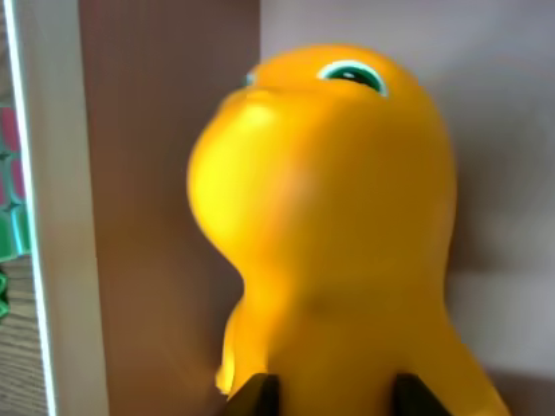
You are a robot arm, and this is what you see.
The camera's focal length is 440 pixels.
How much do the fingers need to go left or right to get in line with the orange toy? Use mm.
Left by 1 millimeter.
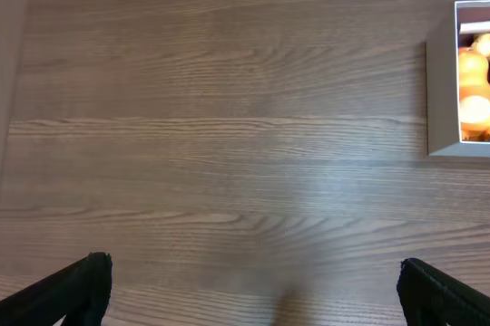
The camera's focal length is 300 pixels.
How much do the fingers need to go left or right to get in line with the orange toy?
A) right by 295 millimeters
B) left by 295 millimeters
A
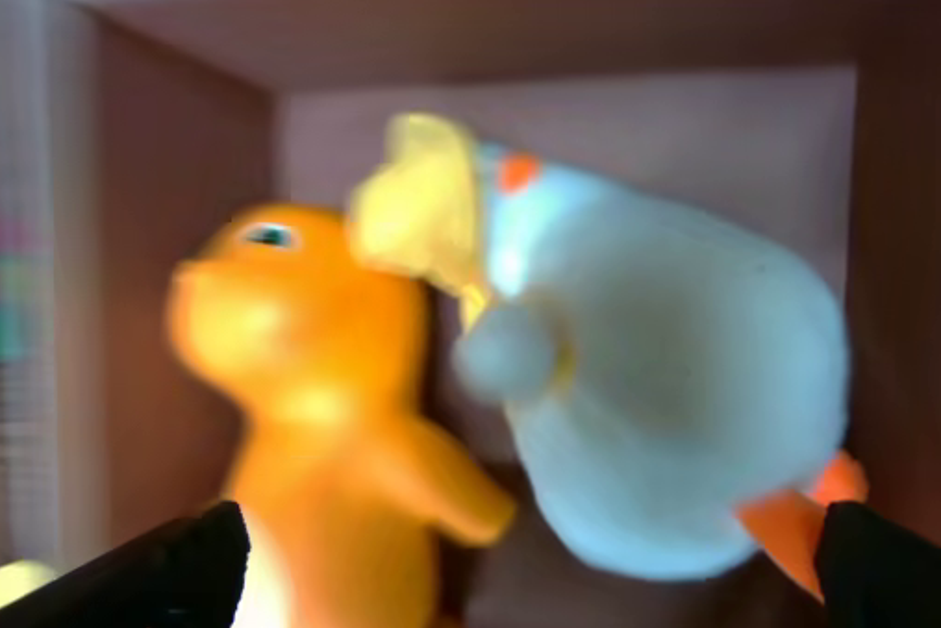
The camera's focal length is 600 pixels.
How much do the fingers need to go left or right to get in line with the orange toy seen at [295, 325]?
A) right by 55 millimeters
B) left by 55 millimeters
B
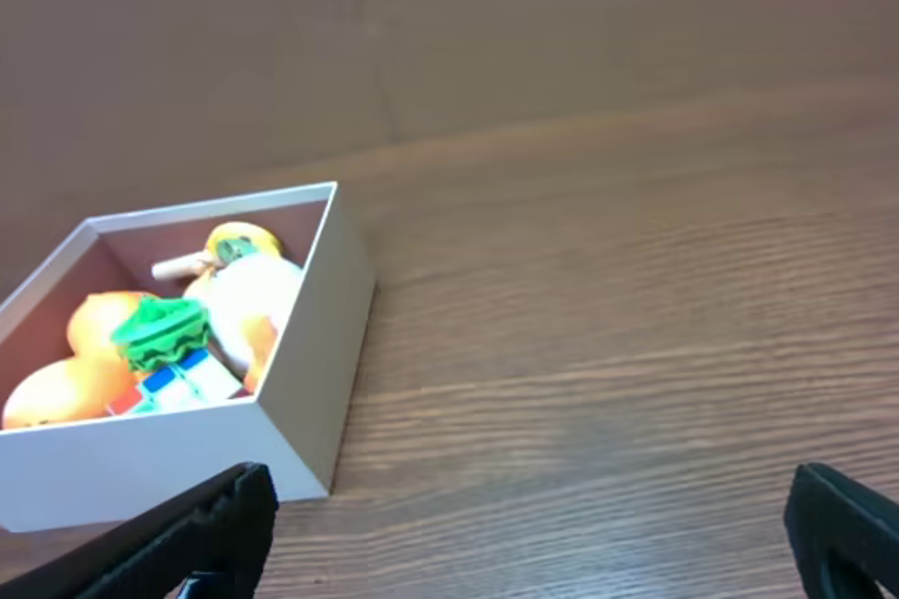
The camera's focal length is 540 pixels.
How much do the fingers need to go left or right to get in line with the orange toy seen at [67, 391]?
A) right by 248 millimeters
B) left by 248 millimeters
B
